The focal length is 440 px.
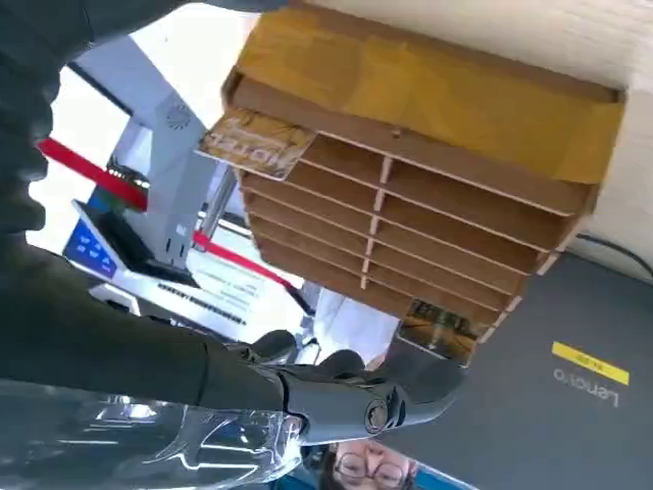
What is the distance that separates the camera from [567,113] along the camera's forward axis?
0.700 feet

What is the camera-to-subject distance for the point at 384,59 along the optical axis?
23.9 centimetres

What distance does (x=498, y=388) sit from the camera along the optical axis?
388mm

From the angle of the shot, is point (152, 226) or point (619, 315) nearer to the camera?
point (619, 315)

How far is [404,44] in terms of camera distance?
0.239 meters

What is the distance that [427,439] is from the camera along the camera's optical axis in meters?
0.365

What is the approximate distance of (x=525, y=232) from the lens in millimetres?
237

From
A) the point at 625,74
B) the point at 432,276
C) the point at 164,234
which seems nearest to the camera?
the point at 625,74

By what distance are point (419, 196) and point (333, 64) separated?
0.288 feet

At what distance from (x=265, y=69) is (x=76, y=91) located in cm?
393.5

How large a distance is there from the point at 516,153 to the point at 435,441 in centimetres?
25.8

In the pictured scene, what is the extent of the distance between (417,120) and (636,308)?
1.173 feet

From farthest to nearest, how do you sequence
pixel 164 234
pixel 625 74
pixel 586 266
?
pixel 164 234, pixel 586 266, pixel 625 74

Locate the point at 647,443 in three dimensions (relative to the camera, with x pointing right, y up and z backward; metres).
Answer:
(0.281, -0.174, -0.371)

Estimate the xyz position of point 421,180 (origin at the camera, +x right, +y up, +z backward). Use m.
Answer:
(0.055, 0.038, -0.254)

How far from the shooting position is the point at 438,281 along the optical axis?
31.0 cm

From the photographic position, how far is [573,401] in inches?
15.17

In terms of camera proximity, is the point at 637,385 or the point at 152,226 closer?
the point at 637,385

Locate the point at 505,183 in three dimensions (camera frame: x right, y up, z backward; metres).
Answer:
(0.088, 0.030, -0.214)

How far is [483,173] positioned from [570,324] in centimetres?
28.2

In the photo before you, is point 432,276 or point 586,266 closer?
point 432,276

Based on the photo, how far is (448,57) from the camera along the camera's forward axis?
0.233 meters

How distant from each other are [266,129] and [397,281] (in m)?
0.156
